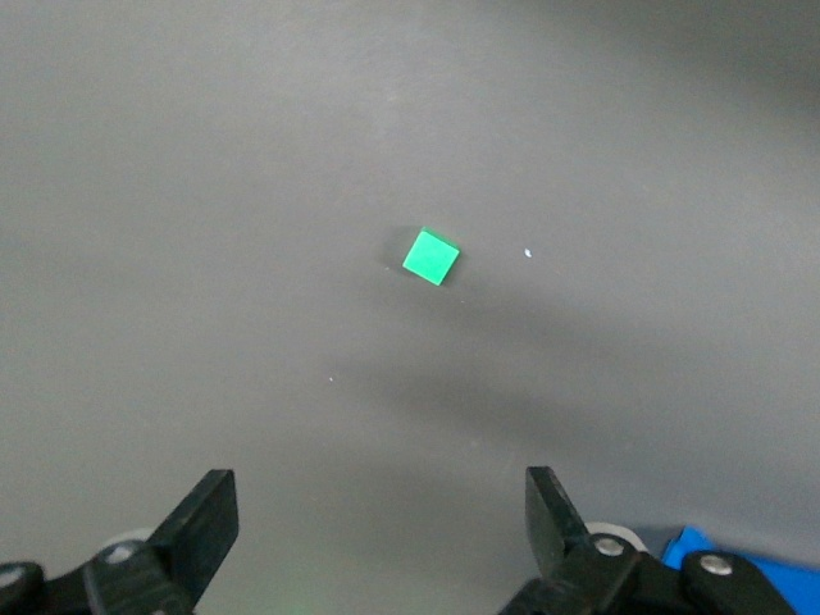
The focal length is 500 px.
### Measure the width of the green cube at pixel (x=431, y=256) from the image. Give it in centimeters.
3.7

